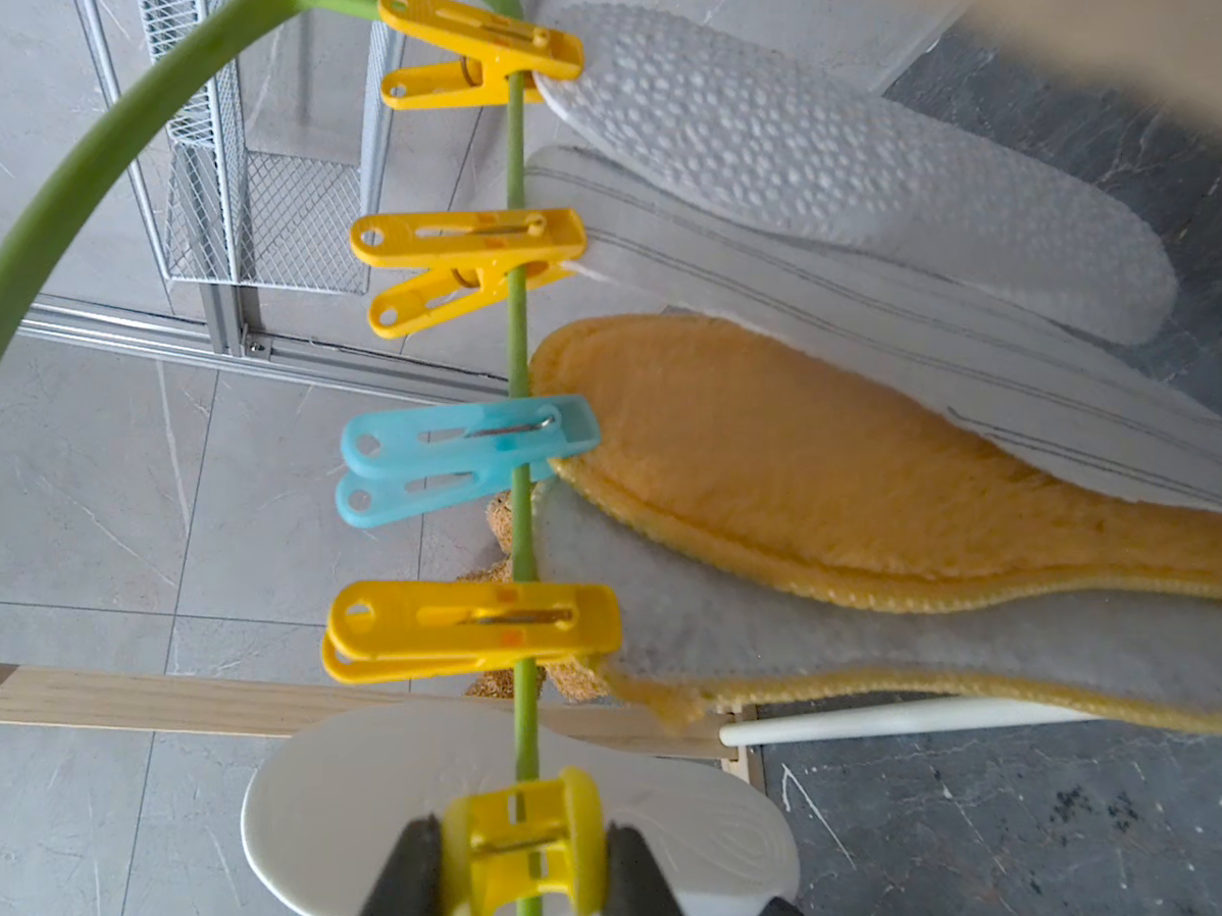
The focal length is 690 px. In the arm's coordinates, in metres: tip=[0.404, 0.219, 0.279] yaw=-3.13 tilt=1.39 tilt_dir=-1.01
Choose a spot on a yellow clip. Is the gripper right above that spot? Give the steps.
Yellow clip: at (519, 852)
Spot straight below the gripper: (535, 855)
Error right in the picture ~ -0.002 m
Error up in the picture ~ 0.001 m
Picture right, in the arm's axes = (cos(yaw), sin(yaw)) = (cos(-3.13), sin(-3.13)) = (-1.000, -0.012)
Picture up, in the arm's axes = (-sin(yaw), cos(yaw)) = (0.012, -1.000)
Move = error right * picture right + error up * picture up = -0.002 * (-1.000, -0.012) + 0.001 * (0.012, -1.000) = (0.002, -0.001) m
New position = tip + move = (0.404, 0.219) + (0.002, -0.001) = (0.406, 0.218) m
Length of the move = sqrt(0.002**2 + (-0.001)**2) = 0.002 m
Lined up (within 0.02 m)? 0.002 < 0.02, so yes
